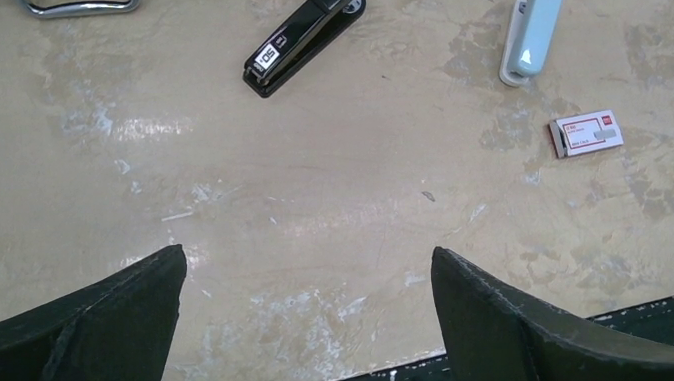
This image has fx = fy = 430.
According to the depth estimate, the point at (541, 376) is 2.9 inches from the camera.
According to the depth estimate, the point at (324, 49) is 16.6 inches from the camera.
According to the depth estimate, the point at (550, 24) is 16.5 inches from the camera.
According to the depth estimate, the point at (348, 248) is 15.2 inches from the camera.
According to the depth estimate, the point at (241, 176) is 15.1 inches from the camera.
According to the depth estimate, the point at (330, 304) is 14.7 inches from the camera.
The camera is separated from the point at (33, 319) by 3.3 inches.
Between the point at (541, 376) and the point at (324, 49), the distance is 15.4 inches.
